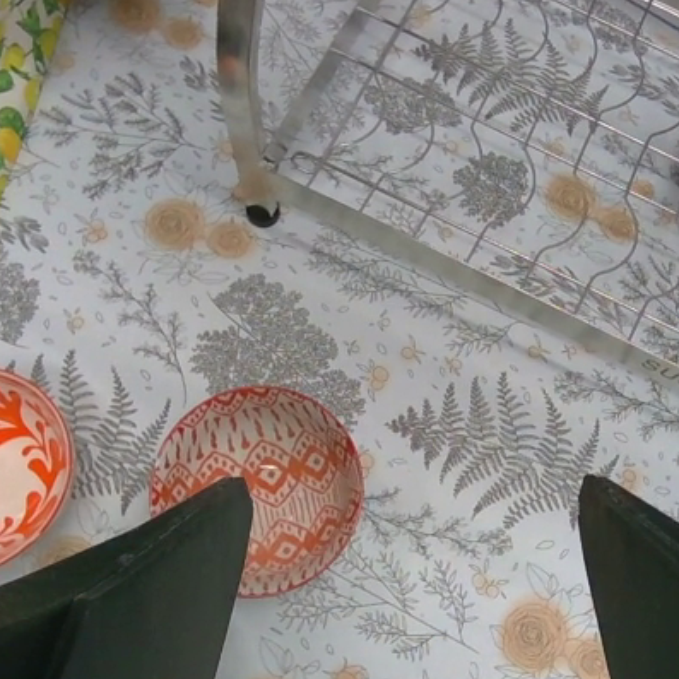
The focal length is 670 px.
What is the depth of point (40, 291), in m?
0.45
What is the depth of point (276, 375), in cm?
44.7
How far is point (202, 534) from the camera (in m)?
0.12
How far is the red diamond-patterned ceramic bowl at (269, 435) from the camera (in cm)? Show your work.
Physical span ≈ 11.7 cm
Edge pixels: (187, 415), (339, 553)
Apparent span = sqrt((339 - 187)^2 + (553 - 415)^2) = 205 px
Depth = focal length * physical span / apparent span = 670 * 11.7 / 205 = 38.2 cm
